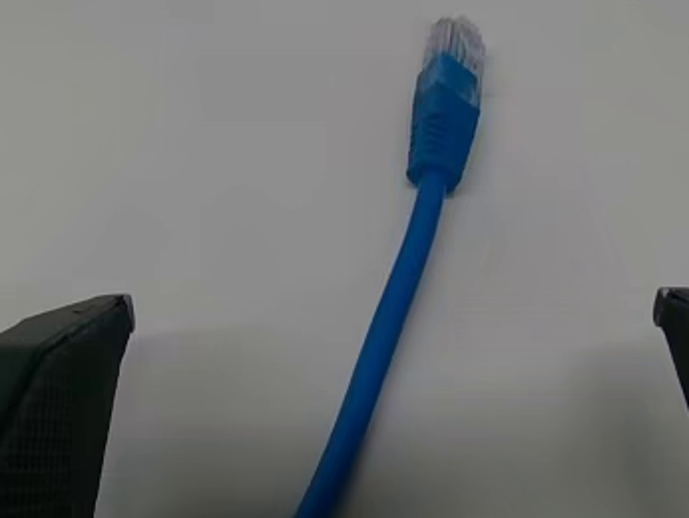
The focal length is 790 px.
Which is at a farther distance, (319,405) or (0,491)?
(319,405)

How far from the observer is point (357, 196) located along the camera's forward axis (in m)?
0.147

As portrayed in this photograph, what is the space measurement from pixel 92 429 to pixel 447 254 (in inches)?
2.95

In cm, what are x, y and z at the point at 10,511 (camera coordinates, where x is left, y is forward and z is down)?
(2.8, 6.4, 2.1)

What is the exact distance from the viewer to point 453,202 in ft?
0.492

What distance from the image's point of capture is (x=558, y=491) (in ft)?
0.386

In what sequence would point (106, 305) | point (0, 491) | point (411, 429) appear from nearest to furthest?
point (0, 491) < point (106, 305) < point (411, 429)

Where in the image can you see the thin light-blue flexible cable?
[379,345]

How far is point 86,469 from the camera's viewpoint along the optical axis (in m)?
0.084

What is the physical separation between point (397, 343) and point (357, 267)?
0.056 ft

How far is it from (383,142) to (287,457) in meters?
0.068

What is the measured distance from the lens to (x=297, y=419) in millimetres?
119

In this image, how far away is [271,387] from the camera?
0.121 m

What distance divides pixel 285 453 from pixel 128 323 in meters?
0.034

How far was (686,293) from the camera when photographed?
99 mm

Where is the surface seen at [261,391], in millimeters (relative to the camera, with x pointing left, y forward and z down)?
(13, 120, 20)

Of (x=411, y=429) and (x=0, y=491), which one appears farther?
(x=411, y=429)

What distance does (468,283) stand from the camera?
0.455ft
